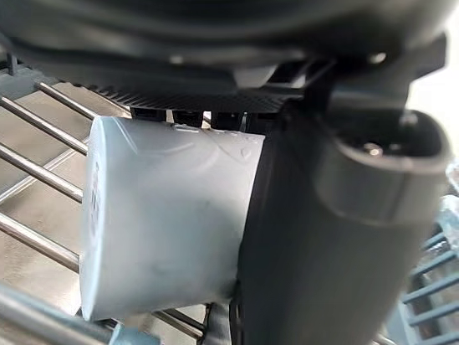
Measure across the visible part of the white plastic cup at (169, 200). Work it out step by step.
True size ≈ 6.4 cm
Opposite edges: (157, 311), (178, 124)
Size in the image = √((178 − 157)² + (311 − 124)²) = 188 px
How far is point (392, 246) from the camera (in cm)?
4.8
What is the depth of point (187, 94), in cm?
6.3
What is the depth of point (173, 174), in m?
0.079
